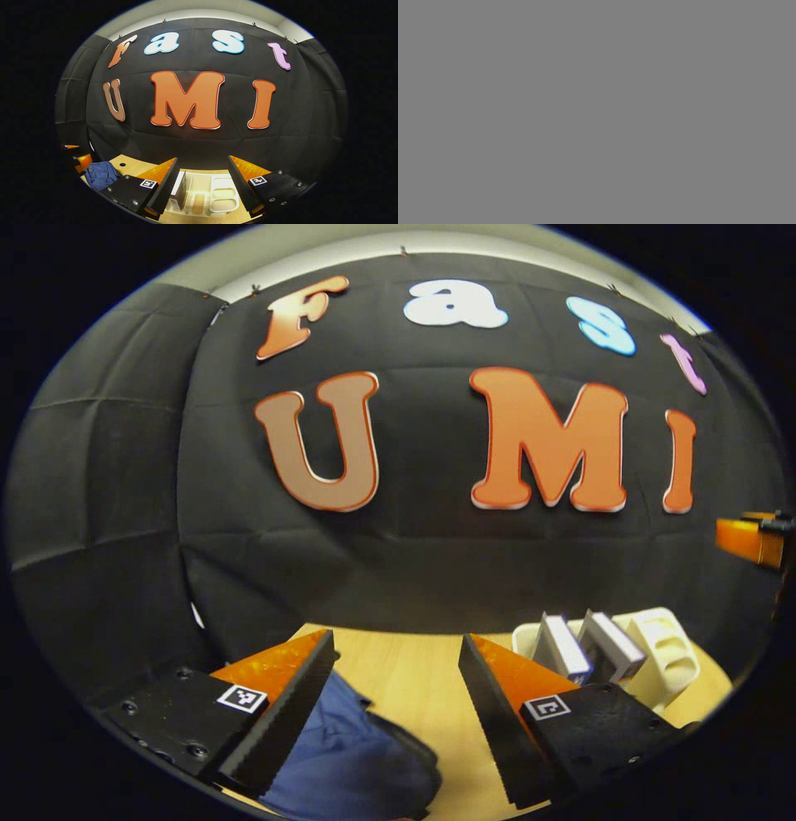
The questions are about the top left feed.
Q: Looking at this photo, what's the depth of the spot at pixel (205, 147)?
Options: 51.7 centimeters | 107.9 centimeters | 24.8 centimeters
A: 51.7 centimeters
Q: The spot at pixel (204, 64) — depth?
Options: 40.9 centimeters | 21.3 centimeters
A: 40.9 centimeters
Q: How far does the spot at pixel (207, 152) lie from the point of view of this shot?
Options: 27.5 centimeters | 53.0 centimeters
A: 53.0 centimeters
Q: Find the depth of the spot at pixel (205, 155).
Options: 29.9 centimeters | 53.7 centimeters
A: 53.7 centimeters
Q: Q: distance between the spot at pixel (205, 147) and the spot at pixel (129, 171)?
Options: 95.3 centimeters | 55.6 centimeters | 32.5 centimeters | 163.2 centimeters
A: 55.6 centimeters
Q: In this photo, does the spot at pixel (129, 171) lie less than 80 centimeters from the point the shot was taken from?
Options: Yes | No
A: Yes
